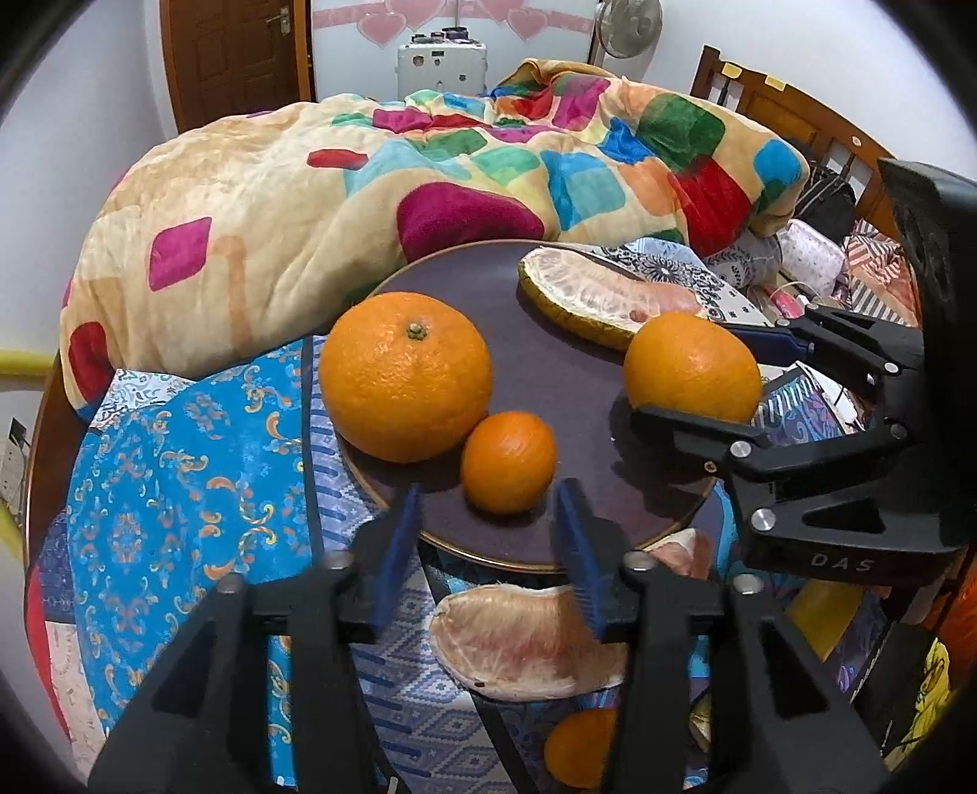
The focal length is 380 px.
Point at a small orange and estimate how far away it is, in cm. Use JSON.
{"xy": [510, 453], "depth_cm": 11.8}
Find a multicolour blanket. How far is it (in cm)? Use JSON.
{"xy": [239, 238], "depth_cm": 30.2}
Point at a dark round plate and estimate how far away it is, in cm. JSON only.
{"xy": [551, 373], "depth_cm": 18.6}
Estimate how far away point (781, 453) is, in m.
0.09
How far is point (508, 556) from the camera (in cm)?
12.0
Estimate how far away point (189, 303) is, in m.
0.29
